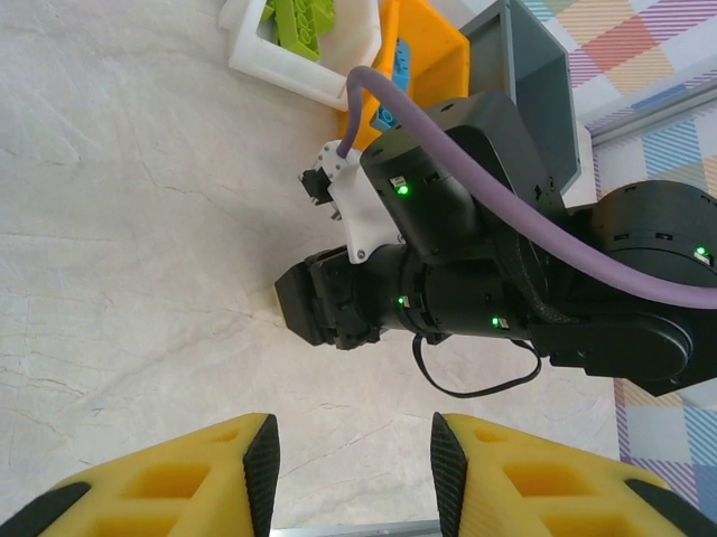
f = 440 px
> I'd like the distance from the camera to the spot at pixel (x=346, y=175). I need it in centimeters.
Estimated at 28.1 cm.
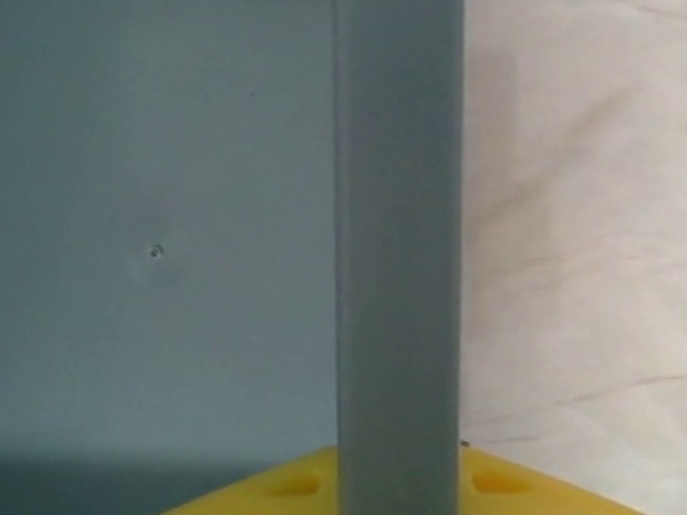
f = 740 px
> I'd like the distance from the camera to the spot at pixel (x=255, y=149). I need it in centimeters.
Estimated at 17.3 cm.
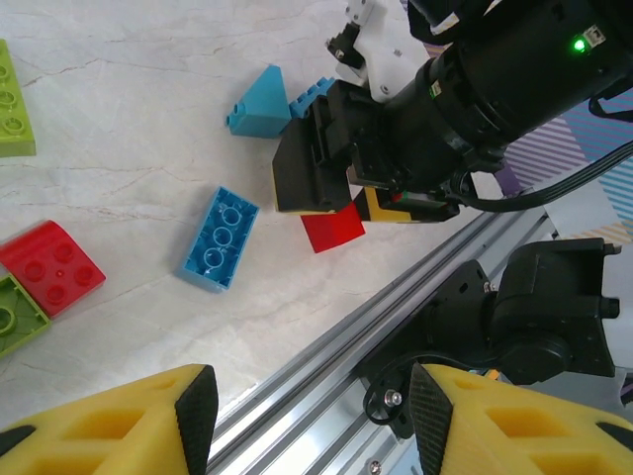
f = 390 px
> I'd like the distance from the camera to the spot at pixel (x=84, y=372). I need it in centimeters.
Estimated at 20.9 cm.
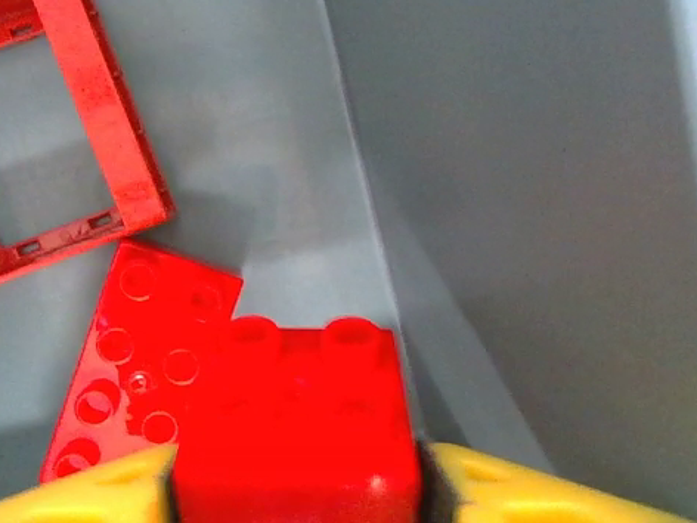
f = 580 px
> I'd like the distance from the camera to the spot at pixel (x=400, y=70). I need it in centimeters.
Estimated at 12.0 cm.
